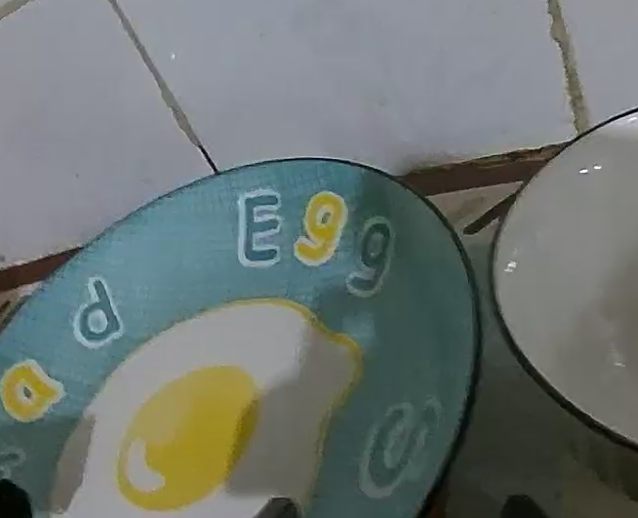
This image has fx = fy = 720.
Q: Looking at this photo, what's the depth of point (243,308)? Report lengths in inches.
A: The camera is 10.1 in from point (243,308).
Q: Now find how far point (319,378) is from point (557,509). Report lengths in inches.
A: 3.3 in or so.
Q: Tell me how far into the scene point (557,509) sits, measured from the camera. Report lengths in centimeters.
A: It's about 15.8 cm away.
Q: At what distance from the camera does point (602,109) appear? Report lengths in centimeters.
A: 25.4 cm, roughly.
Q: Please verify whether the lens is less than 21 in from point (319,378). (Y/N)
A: Y
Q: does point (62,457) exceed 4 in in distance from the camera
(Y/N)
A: Y
